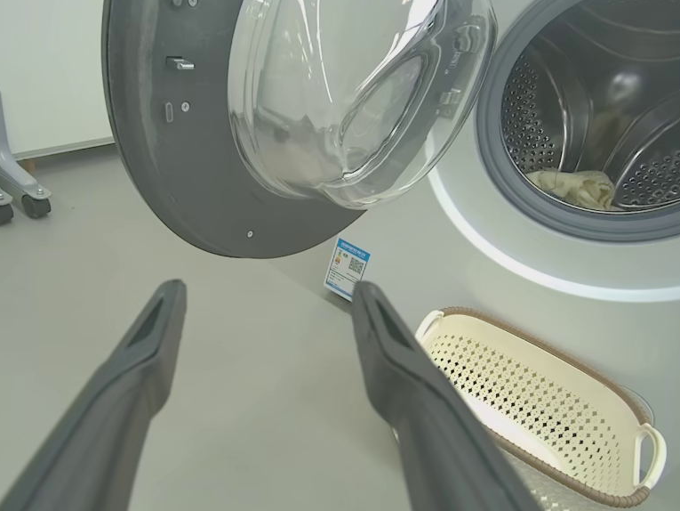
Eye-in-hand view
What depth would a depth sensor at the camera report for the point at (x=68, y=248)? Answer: approx. 811 mm
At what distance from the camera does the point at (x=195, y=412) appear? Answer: approx. 598 mm
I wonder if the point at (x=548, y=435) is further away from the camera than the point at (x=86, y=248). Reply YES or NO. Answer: NO
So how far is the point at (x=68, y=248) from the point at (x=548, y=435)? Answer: approx. 915 mm
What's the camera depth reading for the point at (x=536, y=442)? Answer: approx. 725 mm
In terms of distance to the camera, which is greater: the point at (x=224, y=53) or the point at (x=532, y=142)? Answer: the point at (x=532, y=142)
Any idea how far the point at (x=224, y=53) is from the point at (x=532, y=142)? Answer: approx. 568 mm
